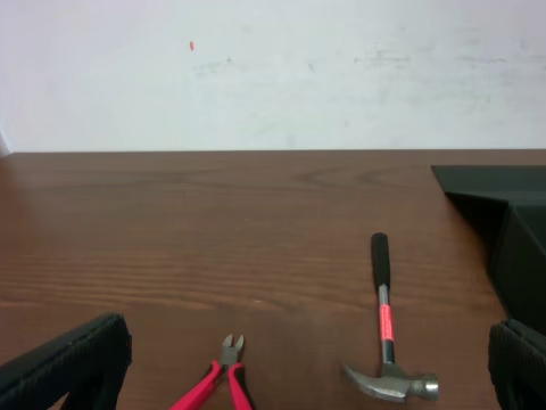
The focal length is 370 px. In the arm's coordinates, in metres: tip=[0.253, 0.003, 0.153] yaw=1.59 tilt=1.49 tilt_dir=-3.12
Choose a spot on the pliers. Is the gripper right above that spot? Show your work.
Pliers: at (213, 377)
Going straight down, the gripper lands: below the picture
Offset right in the picture ≈ -0.071 m
Offset up in the picture ≈ 0.094 m
Picture right, in the arm's axes = (cos(yaw), sin(yaw)) = (cos(1.59), sin(1.59)) = (-0.019, 1.000)
Picture up, in the arm's axes = (-sin(yaw), cos(yaw)) = (-1.000, -0.019)
Move = offset right × picture right + offset up × picture up = -0.071 × (-0.019, 1.000) + 0.094 × (-1.000, -0.019) = (-0.093, -0.073) m
Goal = tip + move = (0.253, 0.003) + (-0.093, -0.073) = (0.160, -0.070) m
Distance to move = √((-0.093)² + (-0.073)²) = 0.118 m
Lined up (within 0.02 m)? 0.118 ≥ 0.02, so no
